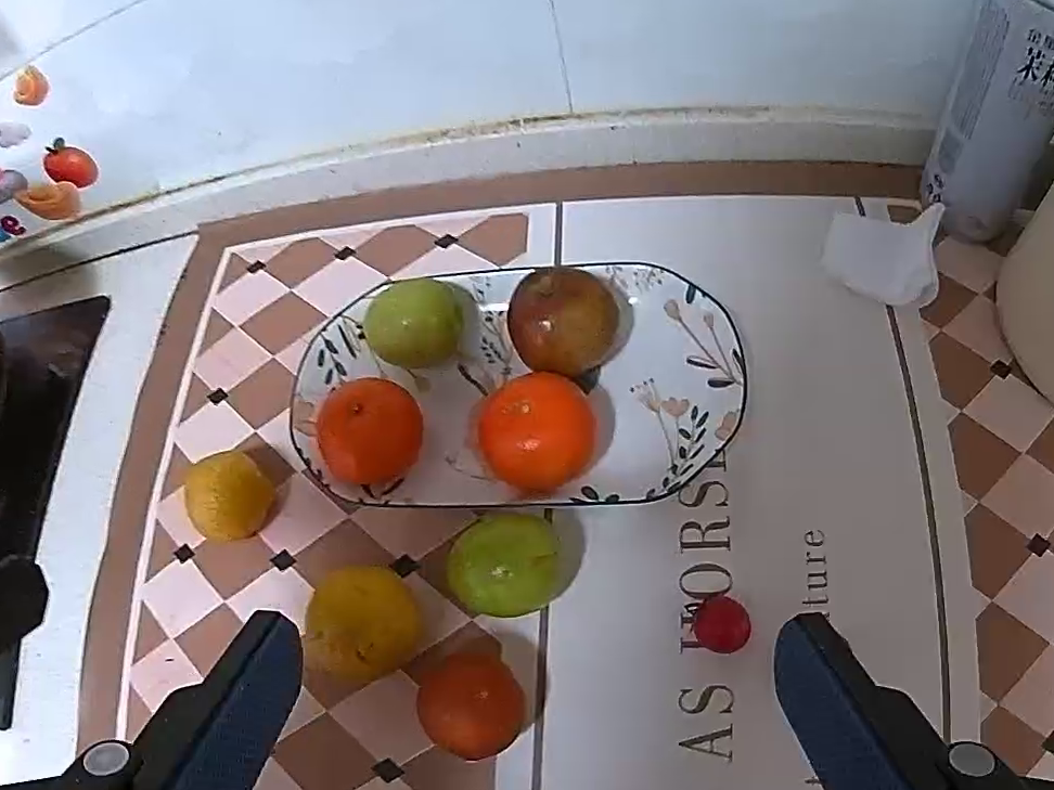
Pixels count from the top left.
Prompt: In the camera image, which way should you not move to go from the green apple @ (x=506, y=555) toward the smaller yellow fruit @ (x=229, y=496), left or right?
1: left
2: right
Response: 2

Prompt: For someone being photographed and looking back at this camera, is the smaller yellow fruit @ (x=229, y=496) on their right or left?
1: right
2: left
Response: 1

